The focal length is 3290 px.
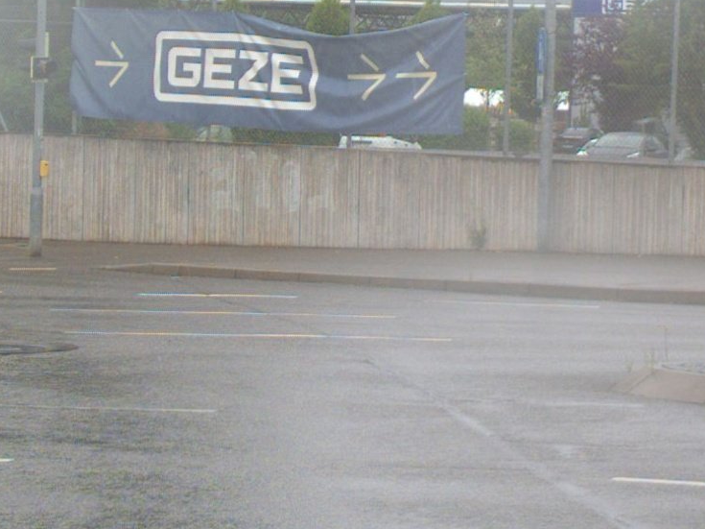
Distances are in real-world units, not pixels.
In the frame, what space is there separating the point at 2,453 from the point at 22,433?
93 centimetres

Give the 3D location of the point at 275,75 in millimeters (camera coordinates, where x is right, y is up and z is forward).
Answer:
(-1003, 2464, 42997)

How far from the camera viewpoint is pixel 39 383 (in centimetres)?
2024

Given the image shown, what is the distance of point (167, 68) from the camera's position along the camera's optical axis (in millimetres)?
44393

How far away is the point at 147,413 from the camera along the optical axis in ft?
60.1

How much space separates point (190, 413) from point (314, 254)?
68.7 ft

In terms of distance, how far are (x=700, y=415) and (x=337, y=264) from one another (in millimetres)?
17528

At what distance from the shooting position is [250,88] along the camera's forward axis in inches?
1708

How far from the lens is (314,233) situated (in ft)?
140

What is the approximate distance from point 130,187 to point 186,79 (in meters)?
1.74

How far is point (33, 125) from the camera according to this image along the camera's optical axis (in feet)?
158

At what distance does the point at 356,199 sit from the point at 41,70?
8664 millimetres

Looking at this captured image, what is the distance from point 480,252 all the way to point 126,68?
7010 millimetres

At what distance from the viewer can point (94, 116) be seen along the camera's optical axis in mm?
48908

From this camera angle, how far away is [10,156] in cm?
4638

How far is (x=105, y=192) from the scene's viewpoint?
148 feet

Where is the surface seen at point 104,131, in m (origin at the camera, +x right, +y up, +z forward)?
(-3.41, 1.82, 45.16)

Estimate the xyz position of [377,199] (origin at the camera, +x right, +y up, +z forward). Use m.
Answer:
(0.31, 0.82, 41.83)
